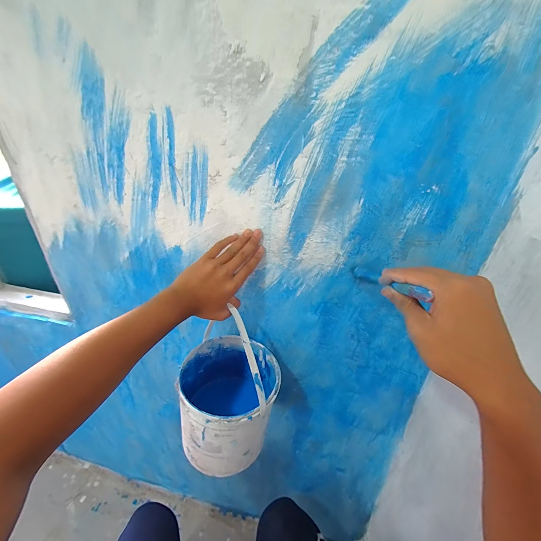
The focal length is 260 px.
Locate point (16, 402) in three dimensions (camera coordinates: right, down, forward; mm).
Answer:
(-235, 122, 235)

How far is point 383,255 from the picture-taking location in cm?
41.2

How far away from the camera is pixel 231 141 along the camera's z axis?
15.34 inches

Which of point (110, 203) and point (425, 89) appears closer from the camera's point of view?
point (425, 89)

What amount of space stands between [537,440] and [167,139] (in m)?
0.553

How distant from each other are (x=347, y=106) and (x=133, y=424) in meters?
1.007

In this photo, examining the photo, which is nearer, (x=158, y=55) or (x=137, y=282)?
(x=158, y=55)

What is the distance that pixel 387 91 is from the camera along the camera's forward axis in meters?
0.317

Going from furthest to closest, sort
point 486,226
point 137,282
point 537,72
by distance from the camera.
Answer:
point 137,282 → point 486,226 → point 537,72

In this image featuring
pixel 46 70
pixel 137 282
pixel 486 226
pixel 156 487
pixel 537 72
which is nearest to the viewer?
pixel 537 72

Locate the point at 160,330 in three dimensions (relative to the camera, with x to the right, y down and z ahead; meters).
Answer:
(-0.157, 0.086, 0.364)

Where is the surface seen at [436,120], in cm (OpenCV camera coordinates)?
(20.7, -18.7, 31.8)

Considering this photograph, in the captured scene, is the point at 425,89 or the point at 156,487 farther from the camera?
the point at 156,487

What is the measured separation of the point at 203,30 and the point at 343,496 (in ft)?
3.521

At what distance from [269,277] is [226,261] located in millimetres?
92

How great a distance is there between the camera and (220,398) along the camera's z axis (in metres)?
0.569

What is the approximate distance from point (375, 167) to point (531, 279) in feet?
0.752

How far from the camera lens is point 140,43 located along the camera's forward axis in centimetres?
36.0

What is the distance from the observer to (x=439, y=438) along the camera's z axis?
44.8cm

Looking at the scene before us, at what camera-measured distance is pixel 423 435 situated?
0.494 m

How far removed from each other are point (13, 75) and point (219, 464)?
0.733 metres

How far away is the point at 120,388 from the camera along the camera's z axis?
2.528 ft

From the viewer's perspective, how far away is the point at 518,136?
0.306 meters
